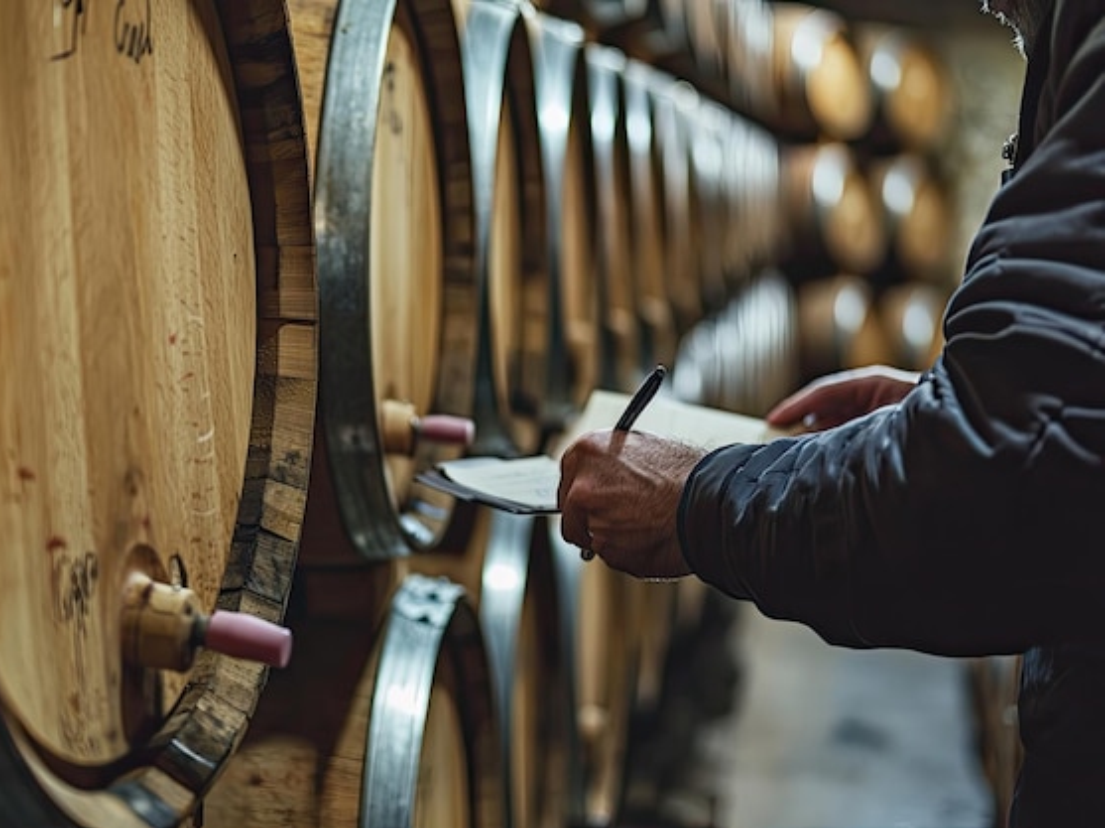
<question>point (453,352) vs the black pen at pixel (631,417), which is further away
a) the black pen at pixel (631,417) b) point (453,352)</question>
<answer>b)</answer>
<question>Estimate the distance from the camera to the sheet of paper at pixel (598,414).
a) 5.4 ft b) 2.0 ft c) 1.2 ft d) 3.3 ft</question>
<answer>a)</answer>
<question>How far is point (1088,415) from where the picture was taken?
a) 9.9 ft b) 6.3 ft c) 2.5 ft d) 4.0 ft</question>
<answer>d)</answer>
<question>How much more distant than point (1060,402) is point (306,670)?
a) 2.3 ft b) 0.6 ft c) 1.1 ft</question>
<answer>c)</answer>
